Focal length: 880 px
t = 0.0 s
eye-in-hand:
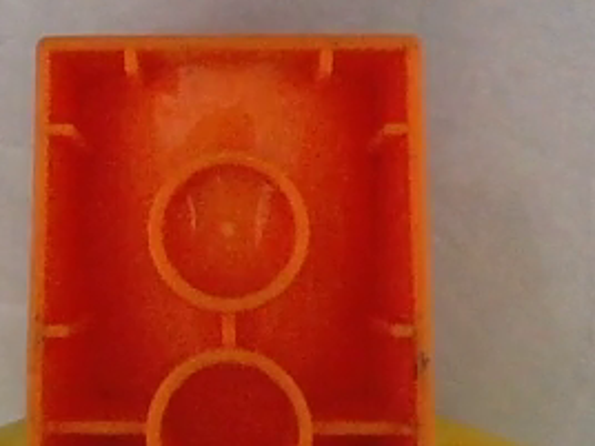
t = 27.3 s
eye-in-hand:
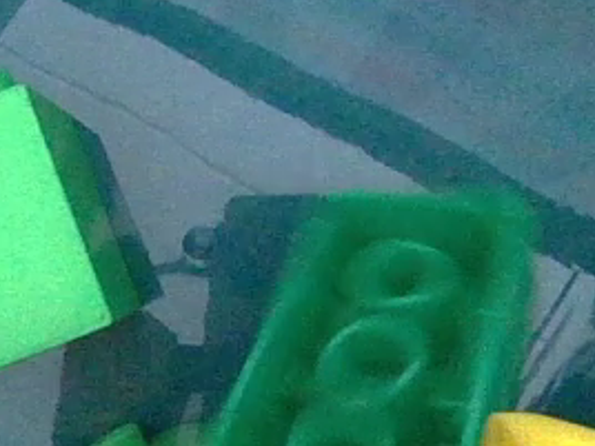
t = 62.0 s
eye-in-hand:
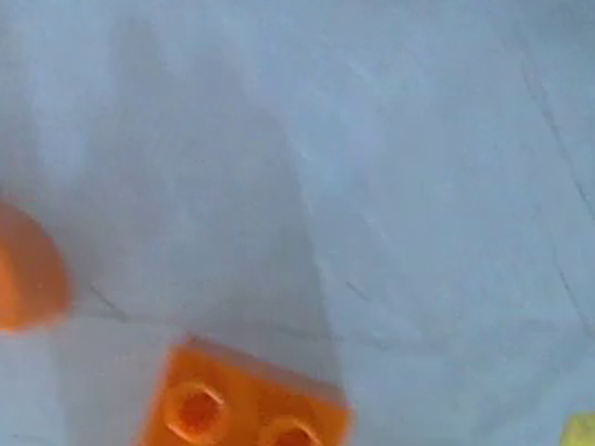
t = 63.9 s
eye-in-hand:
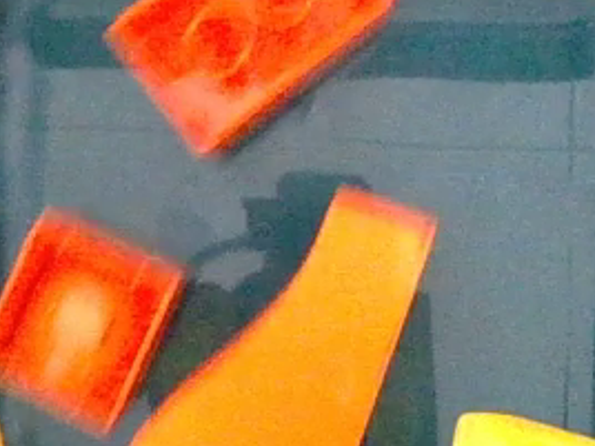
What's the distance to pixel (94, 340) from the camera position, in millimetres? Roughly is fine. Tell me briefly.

I'd estimate 179 millimeters.

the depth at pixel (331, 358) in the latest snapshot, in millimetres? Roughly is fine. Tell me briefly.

Close to 162 millimeters.

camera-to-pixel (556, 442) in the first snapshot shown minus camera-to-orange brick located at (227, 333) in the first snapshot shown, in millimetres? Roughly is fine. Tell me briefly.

by 34 millimeters

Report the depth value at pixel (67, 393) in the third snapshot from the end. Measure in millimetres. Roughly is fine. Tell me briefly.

Somewhere near 157 millimeters.

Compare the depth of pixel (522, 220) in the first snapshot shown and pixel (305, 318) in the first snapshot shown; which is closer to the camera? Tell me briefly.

Pretty sure it's pixel (305, 318) in the first snapshot shown.

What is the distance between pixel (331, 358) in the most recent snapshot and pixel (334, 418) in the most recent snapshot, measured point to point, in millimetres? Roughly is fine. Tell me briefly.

11 millimeters or so.

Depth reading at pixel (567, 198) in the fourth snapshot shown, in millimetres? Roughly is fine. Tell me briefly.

Roughly 195 millimeters.

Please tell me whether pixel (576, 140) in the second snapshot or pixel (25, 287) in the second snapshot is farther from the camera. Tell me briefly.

The more distant is pixel (576, 140) in the second snapshot.

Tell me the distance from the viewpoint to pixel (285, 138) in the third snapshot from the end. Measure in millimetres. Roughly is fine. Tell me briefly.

I'd estimate 160 millimeters.

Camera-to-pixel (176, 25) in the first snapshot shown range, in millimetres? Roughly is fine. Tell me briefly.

Depth: 94 millimeters.

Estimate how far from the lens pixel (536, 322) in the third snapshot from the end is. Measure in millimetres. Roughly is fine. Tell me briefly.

About 160 millimeters from the camera.

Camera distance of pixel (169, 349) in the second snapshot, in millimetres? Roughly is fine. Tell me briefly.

It's 158 millimeters away.

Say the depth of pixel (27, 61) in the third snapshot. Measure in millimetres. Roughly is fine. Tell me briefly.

About 166 millimeters from the camera.

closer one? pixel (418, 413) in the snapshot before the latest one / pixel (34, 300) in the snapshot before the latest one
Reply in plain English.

Pixel (34, 300) in the snapshot before the latest one, it seems.

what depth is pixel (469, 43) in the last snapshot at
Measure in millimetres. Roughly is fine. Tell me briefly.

195 millimeters from the camera.

